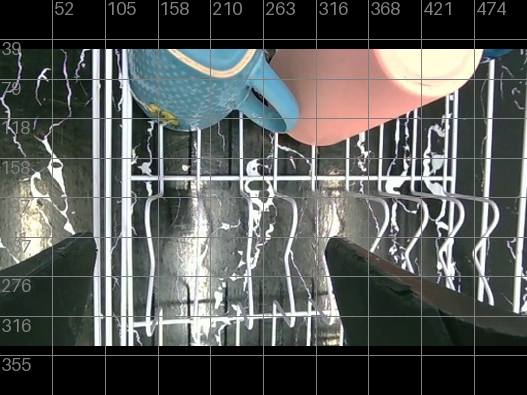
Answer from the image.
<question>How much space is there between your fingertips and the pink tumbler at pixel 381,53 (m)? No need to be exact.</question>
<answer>0.12 metres</answer>
